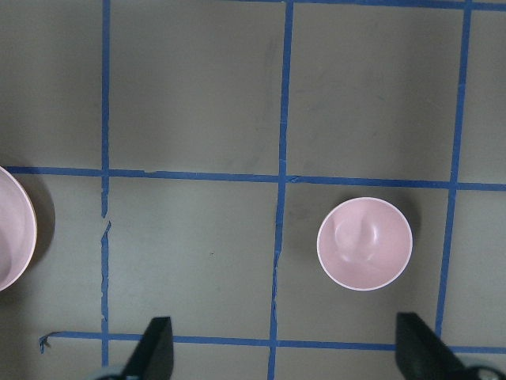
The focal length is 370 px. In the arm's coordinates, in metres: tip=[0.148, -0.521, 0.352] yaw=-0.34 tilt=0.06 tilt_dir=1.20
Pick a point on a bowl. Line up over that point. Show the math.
Bowl: at (364, 243)
Spot straight below the gripper: (265, 222)
Gap right in the picture ≈ 0.138 m
Gap up in the picture ≈ -0.032 m
Picture right, in the arm's axes = (cos(yaw), sin(yaw)) = (cos(-0.34), sin(-0.34)) = (0.943, -0.333)
Picture up, in the arm's axes = (-sin(yaw), cos(yaw)) = (0.333, 0.943)
Move = gap right × picture right + gap up × picture up = 0.138 × (0.943, -0.333) + (-0.032) × (0.333, 0.943) = (0.119, -0.076) m
Target = tip + move = (0.148, -0.521) + (0.119, -0.076) = (0.267, -0.597) m
Length of the move = √(0.119² + (-0.076)²) = 0.141 m
Lined up to begin with (within 0.02 m)? 0.141 ≥ 0.02, so no
